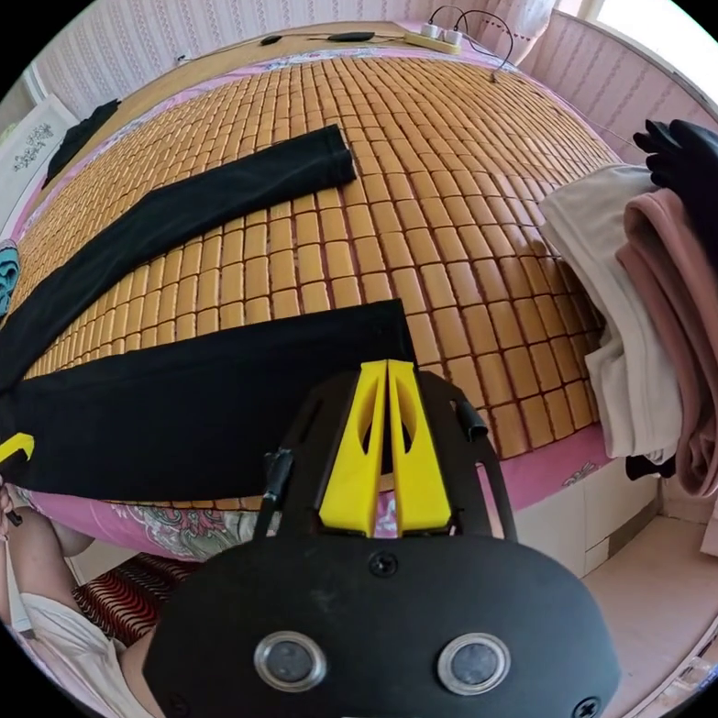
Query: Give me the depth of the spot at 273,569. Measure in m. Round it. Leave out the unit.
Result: 0.04
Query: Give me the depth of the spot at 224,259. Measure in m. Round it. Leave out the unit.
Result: 0.22
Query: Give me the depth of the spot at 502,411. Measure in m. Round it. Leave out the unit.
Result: 0.18
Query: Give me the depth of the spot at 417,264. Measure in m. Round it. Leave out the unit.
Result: 0.21
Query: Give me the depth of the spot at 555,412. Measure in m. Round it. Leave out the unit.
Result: 0.17
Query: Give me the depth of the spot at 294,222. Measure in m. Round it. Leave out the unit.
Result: 0.23
